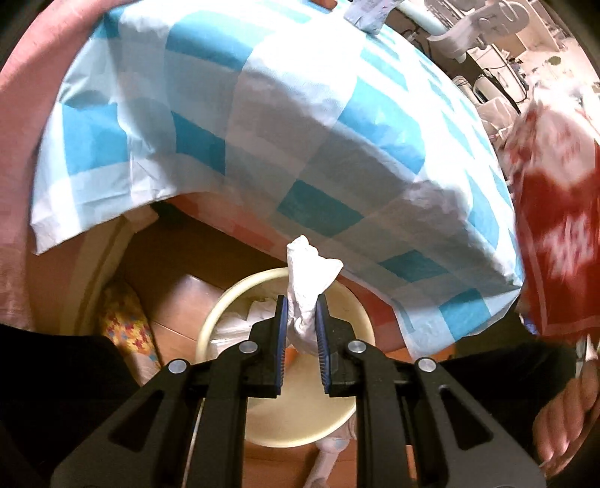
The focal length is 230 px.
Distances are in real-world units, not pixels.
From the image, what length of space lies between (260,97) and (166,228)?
38.4cm

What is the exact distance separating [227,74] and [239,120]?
0.03m

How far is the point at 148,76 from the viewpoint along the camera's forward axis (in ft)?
0.35

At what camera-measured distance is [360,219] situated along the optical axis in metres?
0.19

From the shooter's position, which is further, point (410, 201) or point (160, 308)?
point (160, 308)

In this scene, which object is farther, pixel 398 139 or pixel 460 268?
pixel 460 268

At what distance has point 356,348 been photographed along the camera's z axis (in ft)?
0.25

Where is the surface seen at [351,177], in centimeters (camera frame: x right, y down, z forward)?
(3.7, -4.6, 15.2)

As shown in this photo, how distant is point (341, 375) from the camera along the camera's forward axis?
0.223 ft

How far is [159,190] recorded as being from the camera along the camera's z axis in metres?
0.15

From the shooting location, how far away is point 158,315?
365mm

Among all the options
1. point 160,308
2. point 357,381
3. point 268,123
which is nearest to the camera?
point 357,381

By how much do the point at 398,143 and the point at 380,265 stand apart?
0.15 m

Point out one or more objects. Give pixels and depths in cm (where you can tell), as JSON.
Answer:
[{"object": "blue checked cloth", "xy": [261, 123], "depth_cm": 13.4}, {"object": "cream round bin", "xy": [300, 424]}, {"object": "crumpled white tissue", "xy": [305, 277], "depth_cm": 12.5}, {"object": "colourful bag", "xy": [127, 326]}]

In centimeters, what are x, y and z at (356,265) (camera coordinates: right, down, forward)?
(6.7, 2.5, 26.5)

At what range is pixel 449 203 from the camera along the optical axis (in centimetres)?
14.7

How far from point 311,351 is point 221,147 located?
155 mm

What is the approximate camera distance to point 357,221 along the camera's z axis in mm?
194
